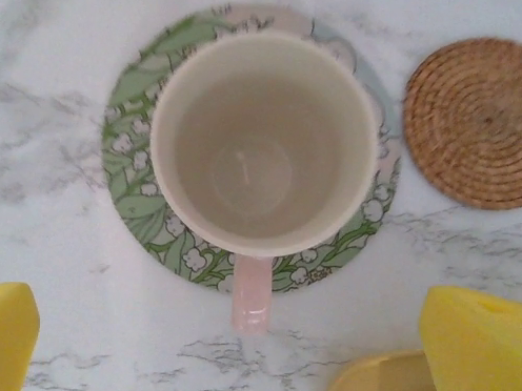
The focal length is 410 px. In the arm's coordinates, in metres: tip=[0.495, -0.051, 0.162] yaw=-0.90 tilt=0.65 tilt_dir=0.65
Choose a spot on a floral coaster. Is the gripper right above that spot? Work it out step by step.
Floral coaster: at (133, 102)
Where the gripper would land: (225, 264)
Error right in the image ≈ -0.058 m
Error up in the image ≈ 0.097 m
Image right, in the arm's axes = (cos(yaw), sin(yaw)) = (cos(-0.90), sin(-0.90)) = (0.622, -0.783)
Image up, in the arm's axes = (-sin(yaw), cos(yaw)) = (0.783, 0.622)
Move = error right × image right + error up × image up = -0.058 × (0.622, -0.783) + 0.097 × (0.783, 0.622) = (0.040, 0.106) m
Goal = tip + move = (0.495, -0.051) + (0.040, 0.106) = (0.535, 0.055) m
Distance to move = √(0.040² + 0.106²) = 0.113 m
Lined up (within 0.02 m)? 0.113 ≥ 0.02, so no
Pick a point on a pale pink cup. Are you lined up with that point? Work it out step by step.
Pale pink cup: at (265, 144)
Where the gripper would land: (225, 264)
Error right in the image ≈ 0.024 m
Error up in the image ≈ 0.072 m
Image right, in the arm's axes = (cos(yaw), sin(yaw)) = (cos(-0.90), sin(-0.90)) = (0.622, -0.783)
Image up, in the arm's axes = (-sin(yaw), cos(yaw)) = (0.783, 0.622)
Move = error right × image right + error up × image up = 0.024 × (0.622, -0.783) + 0.072 × (0.783, 0.622) = (0.071, 0.026) m
Goal = tip + move = (0.495, -0.051) + (0.071, 0.026) = (0.566, -0.025) m
Distance to move = √(0.071² + 0.026²) = 0.076 m
Lined up (within 0.02 m)? 0.076 ≥ 0.02, so no
